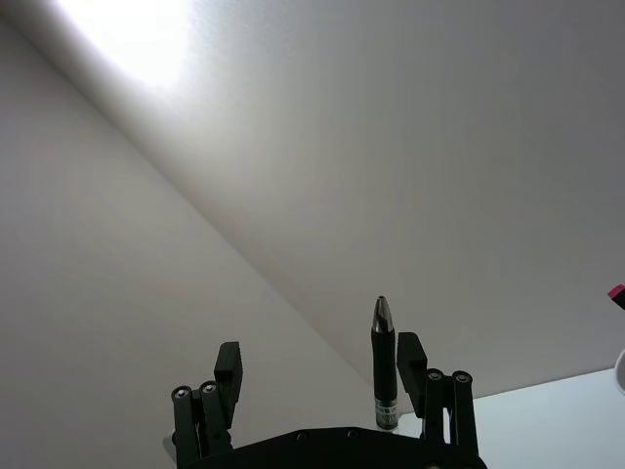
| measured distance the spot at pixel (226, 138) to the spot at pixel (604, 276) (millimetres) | 643 |
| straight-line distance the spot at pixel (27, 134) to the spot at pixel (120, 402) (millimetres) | 674 |
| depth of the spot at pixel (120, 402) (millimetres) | 750 |
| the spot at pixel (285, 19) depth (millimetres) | 510 |
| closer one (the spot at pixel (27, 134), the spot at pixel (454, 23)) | spot at pixel (454, 23) |
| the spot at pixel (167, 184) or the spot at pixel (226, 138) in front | spot at pixel (226, 138) |
